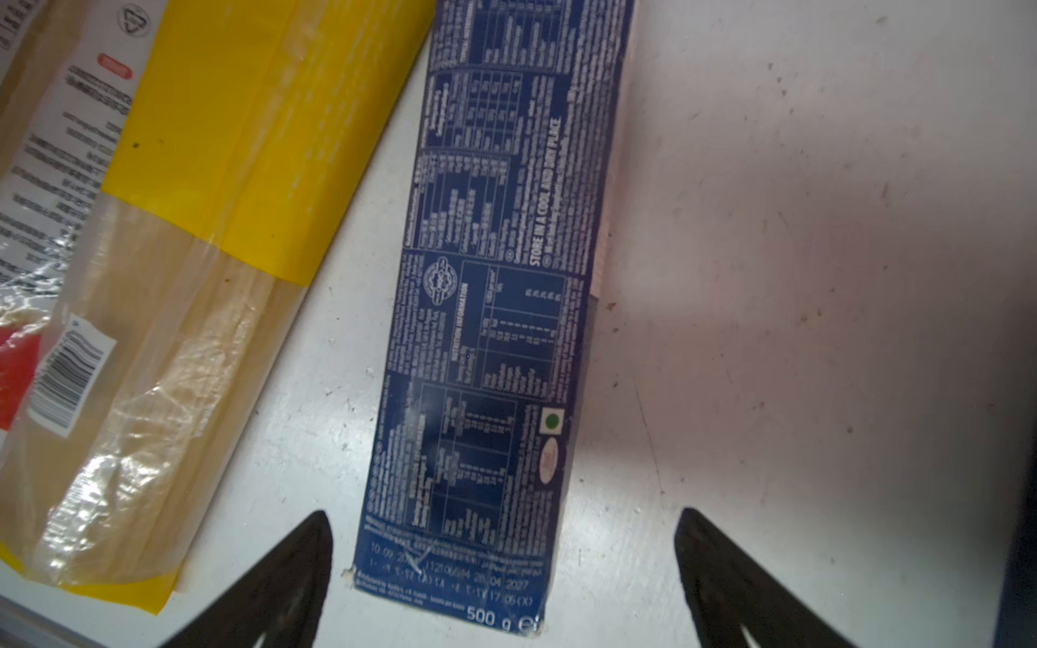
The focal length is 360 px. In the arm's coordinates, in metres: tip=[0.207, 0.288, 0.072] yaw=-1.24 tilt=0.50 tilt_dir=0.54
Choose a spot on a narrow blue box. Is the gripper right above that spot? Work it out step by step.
Narrow blue box: at (493, 281)
Where the gripper would land: (502, 487)
Offset right in the picture ~ -0.003 m
Offset up in the picture ~ 0.063 m
Picture right, in the arm's axes = (cos(yaw), sin(yaw)) = (cos(-1.24), sin(-1.24)) = (0.325, -0.946)
Picture up, in the arm's axes = (-sin(yaw), cos(yaw)) = (0.946, 0.325)
Move = offset right * picture right + offset up * picture up = -0.003 * (0.325, -0.946) + 0.063 * (0.946, 0.325) = (0.059, 0.023) m
New position = tip + move = (0.207, 0.288) + (0.059, 0.023) = (0.266, 0.311) m
Distance to move = sqrt(0.059**2 + 0.023**2) = 0.063 m
Lined up (within 0.02 m)? 0.063 >= 0.02, so no
